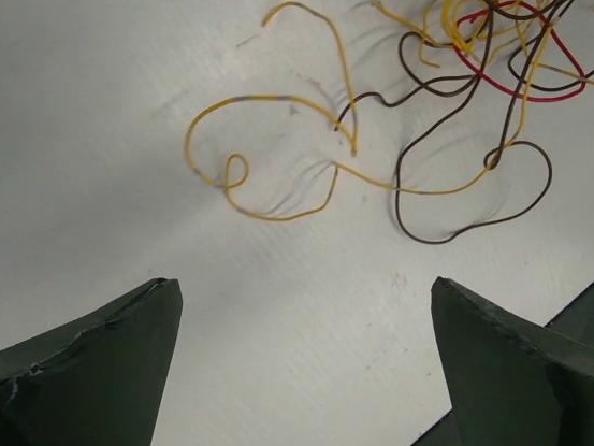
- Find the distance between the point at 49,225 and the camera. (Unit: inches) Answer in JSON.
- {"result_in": 7.8}
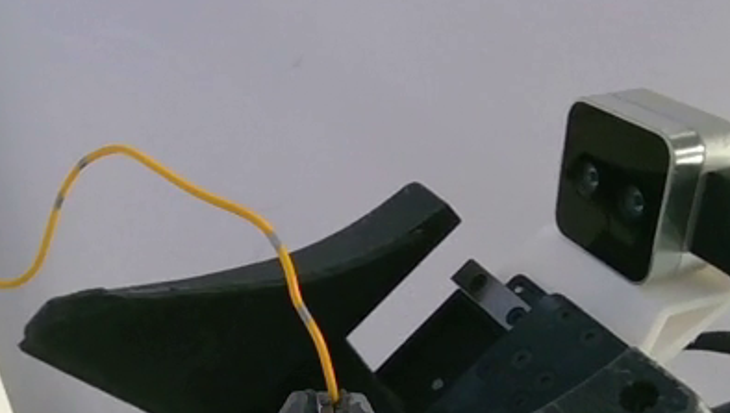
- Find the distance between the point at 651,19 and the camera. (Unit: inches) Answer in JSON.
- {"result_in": 27.9}
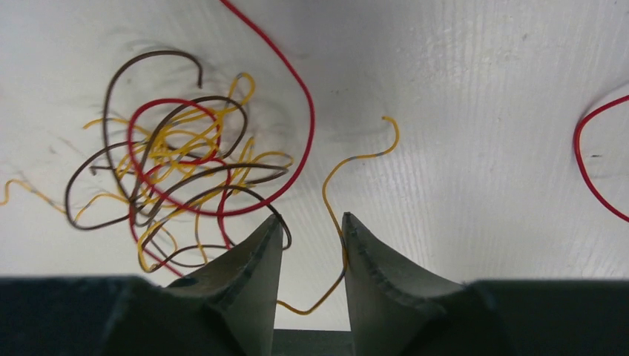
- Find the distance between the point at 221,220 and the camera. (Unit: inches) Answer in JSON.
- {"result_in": 8.5}
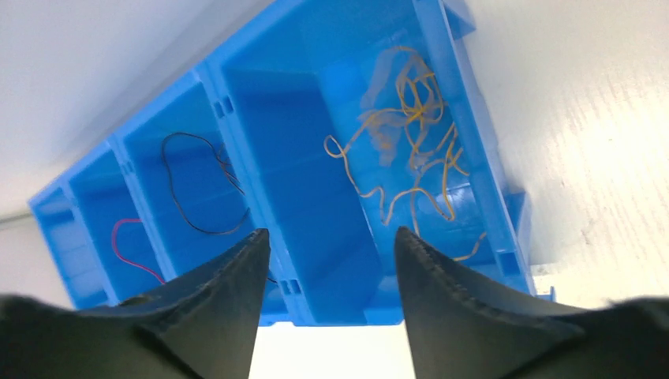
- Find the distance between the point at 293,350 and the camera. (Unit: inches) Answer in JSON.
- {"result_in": 17.1}
